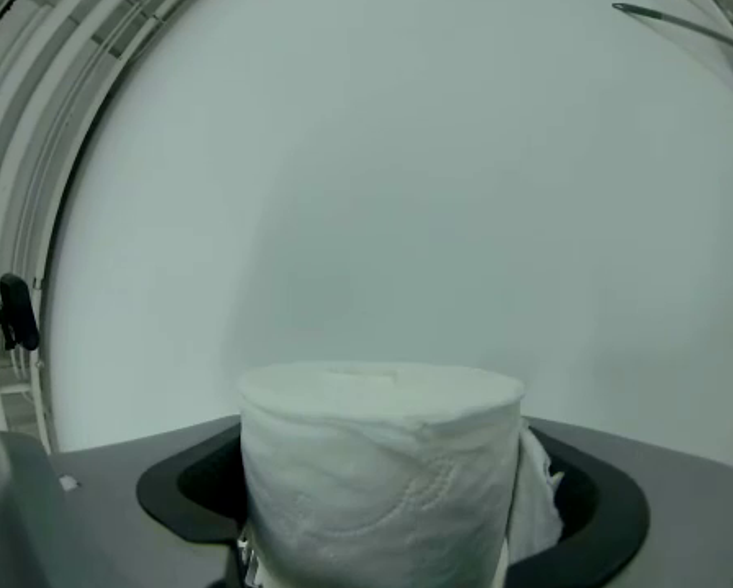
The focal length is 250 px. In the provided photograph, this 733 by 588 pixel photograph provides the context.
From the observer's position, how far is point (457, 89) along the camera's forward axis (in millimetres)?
221

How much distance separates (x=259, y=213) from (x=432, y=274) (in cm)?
21.3

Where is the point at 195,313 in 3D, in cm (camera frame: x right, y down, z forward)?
(-23.0, 2.7, 29.7)

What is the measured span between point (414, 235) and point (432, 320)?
3.39 inches

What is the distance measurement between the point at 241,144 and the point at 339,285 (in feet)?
0.80

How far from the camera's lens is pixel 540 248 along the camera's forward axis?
20.7cm

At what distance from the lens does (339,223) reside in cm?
25.5

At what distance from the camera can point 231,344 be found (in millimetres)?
285

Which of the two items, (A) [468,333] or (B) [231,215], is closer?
(A) [468,333]

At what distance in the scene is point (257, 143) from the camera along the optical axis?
28.1 centimetres

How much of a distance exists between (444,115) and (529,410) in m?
0.33

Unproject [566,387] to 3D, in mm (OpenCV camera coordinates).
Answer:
(207, 98, 204)

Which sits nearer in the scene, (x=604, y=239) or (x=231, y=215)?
(x=604, y=239)

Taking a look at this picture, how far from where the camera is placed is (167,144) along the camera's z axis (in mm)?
329

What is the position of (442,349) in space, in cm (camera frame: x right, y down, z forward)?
(7.5, 5.6, 23.6)

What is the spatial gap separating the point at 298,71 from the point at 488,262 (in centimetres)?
35.5

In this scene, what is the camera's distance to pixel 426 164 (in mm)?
232

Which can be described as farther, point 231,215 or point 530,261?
point 231,215

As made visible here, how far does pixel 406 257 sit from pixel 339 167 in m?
0.12

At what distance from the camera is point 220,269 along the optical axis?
287 mm

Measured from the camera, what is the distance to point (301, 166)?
0.866ft
